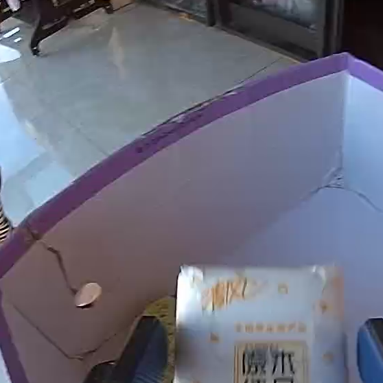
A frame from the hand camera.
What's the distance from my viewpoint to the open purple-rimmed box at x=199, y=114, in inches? Approximately 8.9 in
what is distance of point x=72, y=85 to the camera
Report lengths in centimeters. Approximately 132.5 cm
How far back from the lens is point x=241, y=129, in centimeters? Approximately 24.1 cm
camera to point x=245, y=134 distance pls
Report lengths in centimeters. Approximately 24.5 cm
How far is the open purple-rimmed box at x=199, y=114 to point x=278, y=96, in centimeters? Approximately 4.9 cm
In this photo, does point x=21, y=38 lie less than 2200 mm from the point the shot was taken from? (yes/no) Yes
